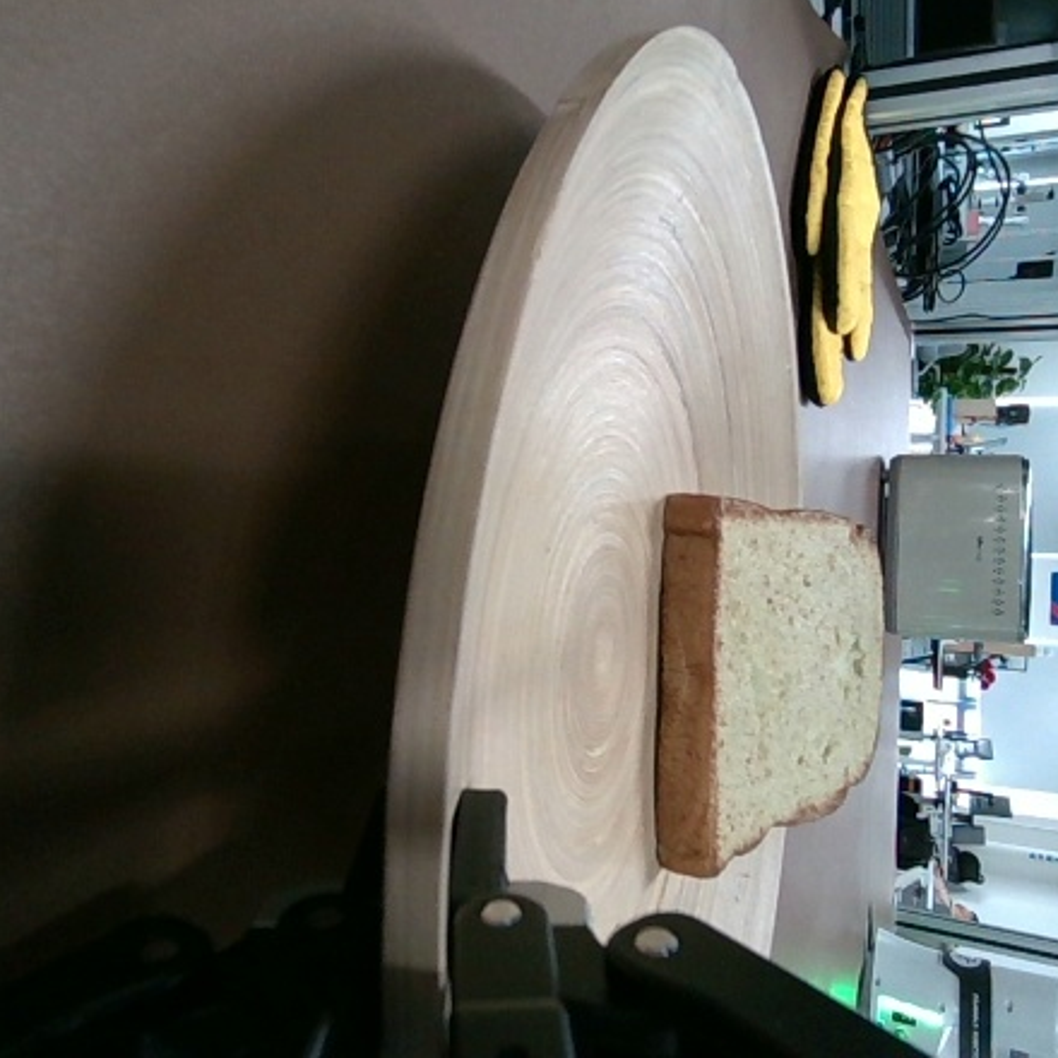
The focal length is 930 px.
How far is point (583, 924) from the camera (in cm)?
12.7
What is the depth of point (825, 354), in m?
0.623
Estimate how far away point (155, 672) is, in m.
0.128
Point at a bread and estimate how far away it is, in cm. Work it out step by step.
Position in the image: (770, 595)
Edge pixels: (766, 835), (775, 510)
Span in pixels = sqrt((775 - 766)^2 + (835 - 510)^2) = 325 px
True span ≈ 10.5 cm
Distance = focal length * true span / span in pixels = 930 * 10.5 / 325 = 30.0 cm
